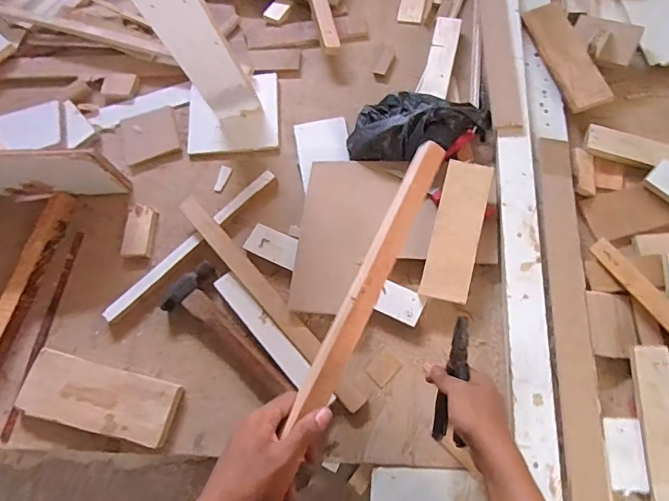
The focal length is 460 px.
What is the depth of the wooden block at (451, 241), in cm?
69.2
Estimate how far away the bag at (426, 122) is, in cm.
76.1
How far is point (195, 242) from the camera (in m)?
0.725
